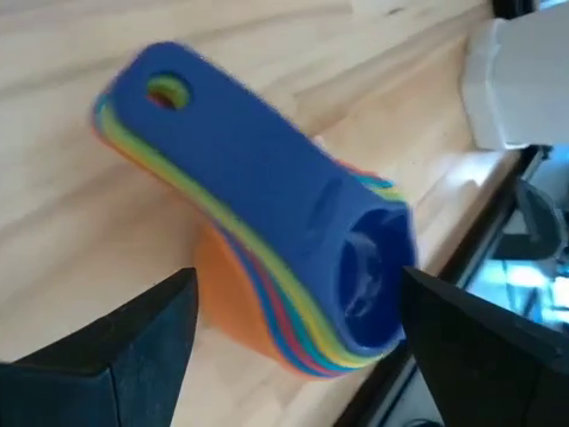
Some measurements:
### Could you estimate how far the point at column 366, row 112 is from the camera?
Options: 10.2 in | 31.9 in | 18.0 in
10.2 in

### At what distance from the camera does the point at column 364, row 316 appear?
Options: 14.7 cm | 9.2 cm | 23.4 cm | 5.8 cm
14.7 cm

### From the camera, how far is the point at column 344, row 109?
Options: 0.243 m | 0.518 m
0.243 m

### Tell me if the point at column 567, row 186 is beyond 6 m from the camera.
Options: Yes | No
No

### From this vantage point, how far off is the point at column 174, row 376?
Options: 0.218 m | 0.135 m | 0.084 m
0.084 m

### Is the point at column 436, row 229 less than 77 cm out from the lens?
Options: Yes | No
Yes

